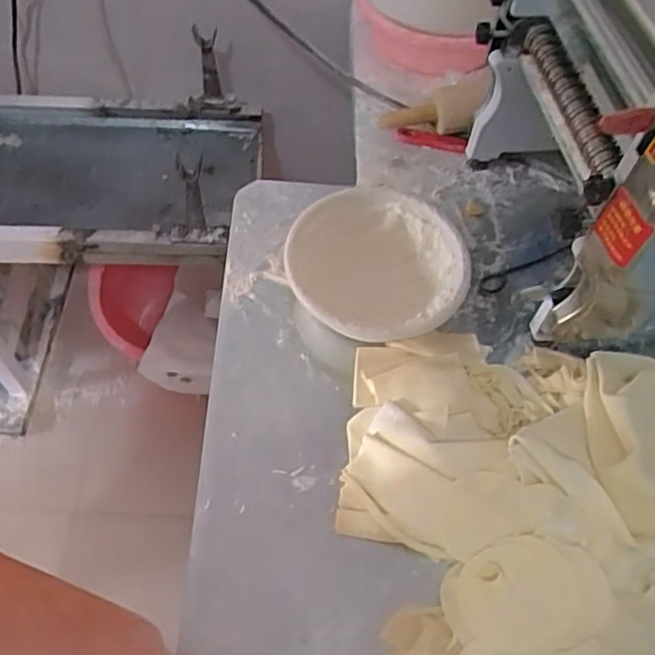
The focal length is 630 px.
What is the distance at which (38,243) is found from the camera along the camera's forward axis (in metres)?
1.024

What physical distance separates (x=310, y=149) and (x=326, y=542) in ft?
3.245

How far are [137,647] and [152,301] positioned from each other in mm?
1519

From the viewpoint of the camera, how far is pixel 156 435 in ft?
4.981

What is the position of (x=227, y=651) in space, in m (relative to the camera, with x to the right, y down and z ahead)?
(-0.082, 0.267, 0.523)

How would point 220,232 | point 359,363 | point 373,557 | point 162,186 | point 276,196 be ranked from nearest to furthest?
point 373,557
point 359,363
point 276,196
point 220,232
point 162,186

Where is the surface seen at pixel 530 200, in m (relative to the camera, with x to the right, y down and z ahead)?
(0.267, -0.167, 0.835)

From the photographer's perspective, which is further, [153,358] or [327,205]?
[153,358]

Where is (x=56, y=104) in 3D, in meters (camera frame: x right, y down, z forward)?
(-0.516, -0.425, 1.210)

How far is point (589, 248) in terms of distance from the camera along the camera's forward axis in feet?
1.779

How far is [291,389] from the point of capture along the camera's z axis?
2.175ft

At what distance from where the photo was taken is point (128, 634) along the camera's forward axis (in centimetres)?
24.9

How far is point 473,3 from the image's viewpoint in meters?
0.825

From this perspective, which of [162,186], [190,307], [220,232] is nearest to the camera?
[220,232]

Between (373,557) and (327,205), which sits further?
(327,205)

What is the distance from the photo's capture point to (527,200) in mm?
836

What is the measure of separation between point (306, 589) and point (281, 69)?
3.119 feet

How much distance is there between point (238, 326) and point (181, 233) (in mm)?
393

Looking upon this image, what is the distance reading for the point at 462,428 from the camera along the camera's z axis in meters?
0.611

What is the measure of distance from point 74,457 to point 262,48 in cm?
98.9

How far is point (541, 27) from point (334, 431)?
0.474m

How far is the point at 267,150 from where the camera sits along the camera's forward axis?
140.4cm
